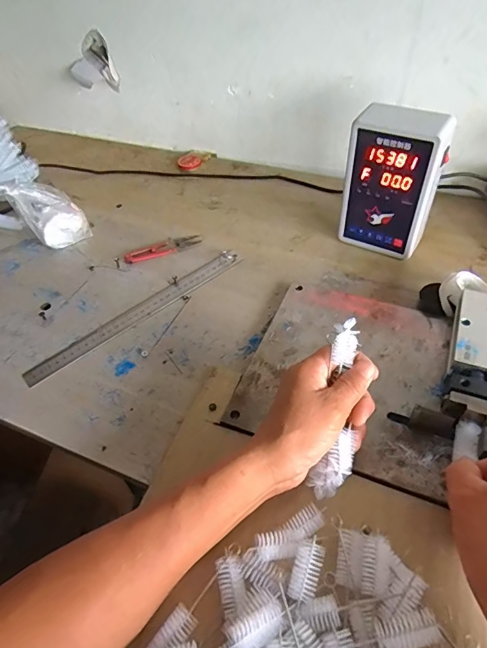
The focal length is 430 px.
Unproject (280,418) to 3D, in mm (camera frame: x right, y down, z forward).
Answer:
(31, 79, 356)

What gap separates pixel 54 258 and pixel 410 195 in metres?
0.535

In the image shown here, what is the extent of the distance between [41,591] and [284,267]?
1.541 feet

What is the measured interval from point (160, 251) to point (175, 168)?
26.4 centimetres

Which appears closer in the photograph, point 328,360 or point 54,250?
point 328,360

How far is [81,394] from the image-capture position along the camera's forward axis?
501mm

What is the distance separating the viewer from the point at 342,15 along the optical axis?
24.73 inches

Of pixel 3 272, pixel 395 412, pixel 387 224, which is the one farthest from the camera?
pixel 3 272

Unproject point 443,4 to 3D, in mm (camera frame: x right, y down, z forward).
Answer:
(269, -430, 577)

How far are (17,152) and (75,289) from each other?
37.5 centimetres

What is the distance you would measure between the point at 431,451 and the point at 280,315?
23.2 cm

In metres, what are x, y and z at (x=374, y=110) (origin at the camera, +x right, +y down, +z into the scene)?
(0.163, -0.264, 0.532)

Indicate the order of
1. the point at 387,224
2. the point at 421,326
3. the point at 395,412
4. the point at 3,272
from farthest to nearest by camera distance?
the point at 3,272 → the point at 387,224 → the point at 421,326 → the point at 395,412

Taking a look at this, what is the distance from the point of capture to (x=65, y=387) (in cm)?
51.0

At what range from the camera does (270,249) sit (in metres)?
0.655

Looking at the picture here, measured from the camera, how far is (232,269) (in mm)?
634

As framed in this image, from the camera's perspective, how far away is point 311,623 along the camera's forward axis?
31.5cm

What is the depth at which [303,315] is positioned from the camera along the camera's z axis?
1.779ft

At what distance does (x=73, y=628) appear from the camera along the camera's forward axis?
0.296 metres

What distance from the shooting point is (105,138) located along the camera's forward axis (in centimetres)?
96.2

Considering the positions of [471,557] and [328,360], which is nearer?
[471,557]

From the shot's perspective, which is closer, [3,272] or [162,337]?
[162,337]

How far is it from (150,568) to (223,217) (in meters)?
0.550
